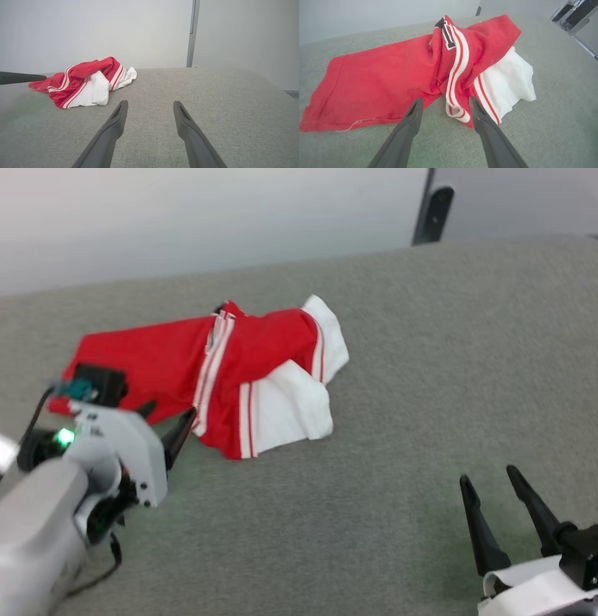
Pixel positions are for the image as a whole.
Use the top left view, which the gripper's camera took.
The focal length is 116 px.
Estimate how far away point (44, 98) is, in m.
0.308
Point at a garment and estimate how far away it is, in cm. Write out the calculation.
Location: (82, 84)
Edge pixels: (79, 63), (88, 106)
Apparent span = √((88 − 79)² + (106 − 63)²) = 44 px
Physical span ≈ 11.0 cm
Depth = focal length × physical span / apparent span = 116 × 11.0 / 44 = 29.0 cm
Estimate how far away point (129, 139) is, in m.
0.194
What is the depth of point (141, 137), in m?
0.196
